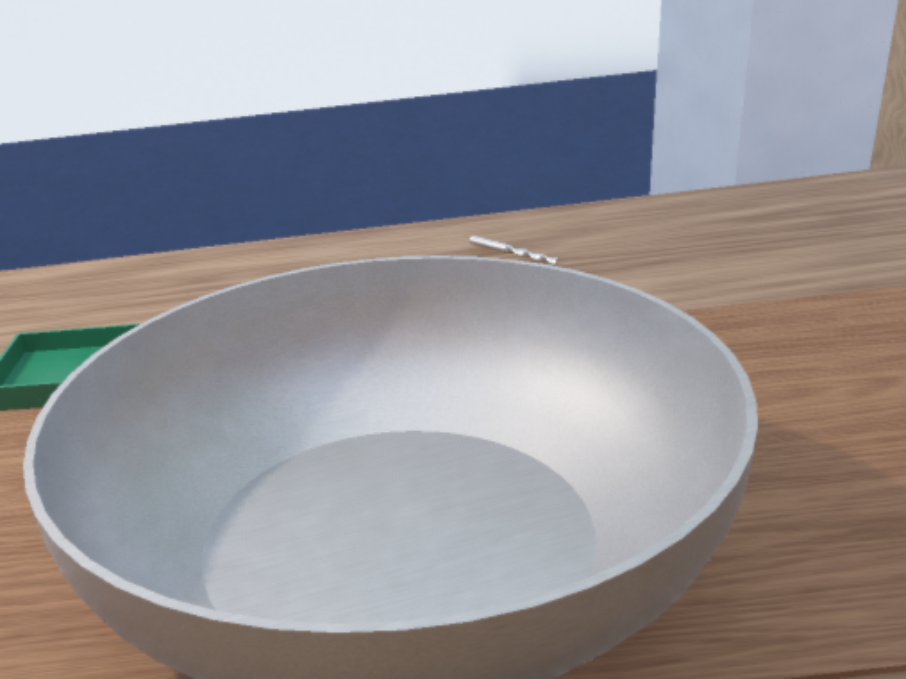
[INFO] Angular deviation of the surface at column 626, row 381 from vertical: 31°
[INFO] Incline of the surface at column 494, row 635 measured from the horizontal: 89°
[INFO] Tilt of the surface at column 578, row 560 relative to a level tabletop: 0°
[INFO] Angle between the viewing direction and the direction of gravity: 64°
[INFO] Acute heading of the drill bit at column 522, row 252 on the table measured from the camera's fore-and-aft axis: 47°
